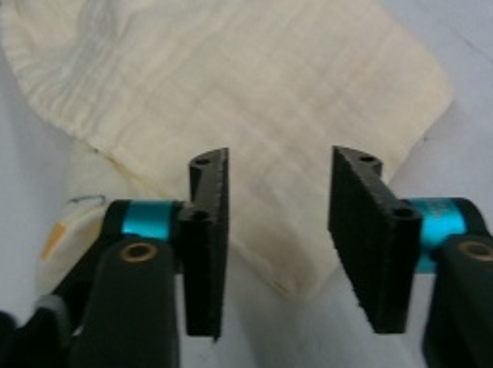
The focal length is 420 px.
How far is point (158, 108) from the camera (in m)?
0.171
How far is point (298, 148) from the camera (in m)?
0.151
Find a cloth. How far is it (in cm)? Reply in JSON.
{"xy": [233, 54], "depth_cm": 17.6}
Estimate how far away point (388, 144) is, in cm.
14.6
